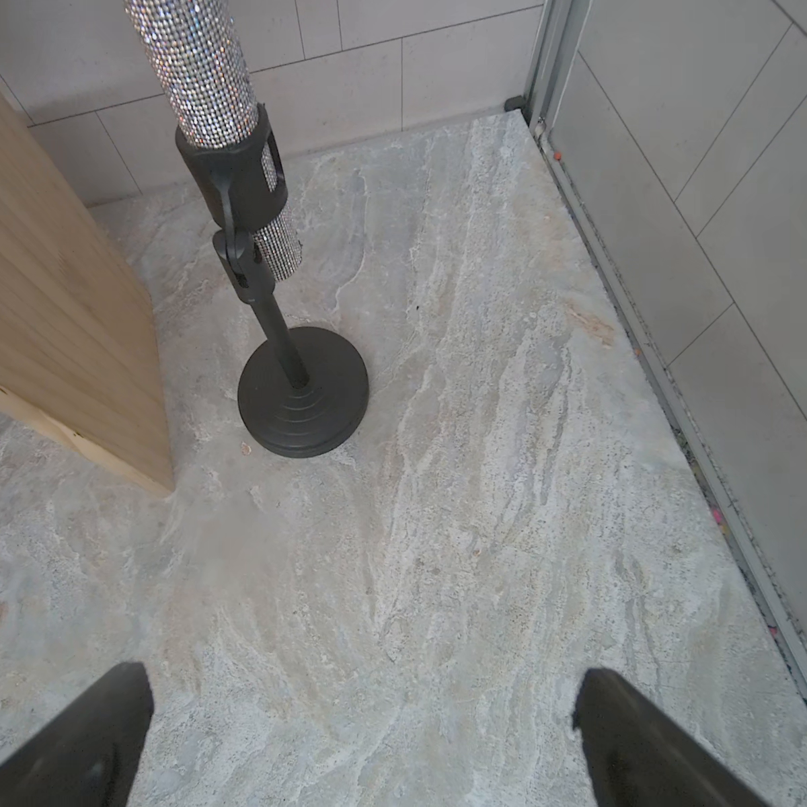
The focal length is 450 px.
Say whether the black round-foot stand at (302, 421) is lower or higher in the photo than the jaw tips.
higher
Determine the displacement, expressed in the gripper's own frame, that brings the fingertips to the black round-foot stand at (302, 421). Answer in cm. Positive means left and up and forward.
5.2, -7.4, 26.9
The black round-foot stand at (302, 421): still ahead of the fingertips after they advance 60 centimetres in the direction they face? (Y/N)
N
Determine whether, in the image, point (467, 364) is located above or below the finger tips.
above
